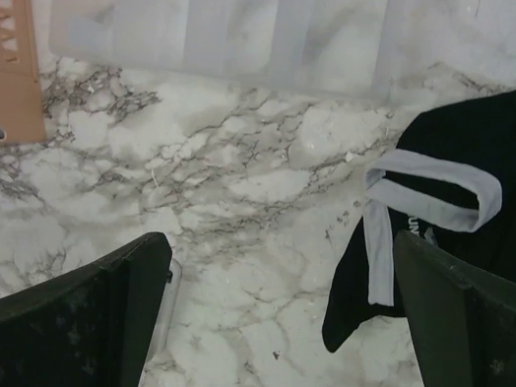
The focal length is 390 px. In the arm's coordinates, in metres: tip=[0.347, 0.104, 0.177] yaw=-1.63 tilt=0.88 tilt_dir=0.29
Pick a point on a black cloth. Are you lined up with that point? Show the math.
Black cloth: pixel (499, 133)
Where the gripper would land if lowered straight down: (364, 205)
Gap right in the image ≈ 0.086 m
Gap up in the image ≈ 0.047 m
Image right, in the arm's axes = (cos(yaw), sin(yaw)) = (cos(-1.63), sin(-1.63)) = (-0.059, -0.998)
Image up, in the arm's axes = (-sin(yaw), cos(yaw)) = (0.998, -0.059)
Move = gap right × image right + gap up × image up = 0.086 × (-0.059, -0.998) + 0.047 × (0.998, -0.059) = (0.042, -0.089) m
Goal = tip + move = (0.347, 0.104) + (0.042, -0.089) = (0.389, 0.015) m
Distance to move = √(0.042² + (-0.089)²) = 0.098 m
Lined up (within 0.02 m)? 0.098 ≥ 0.02, so no
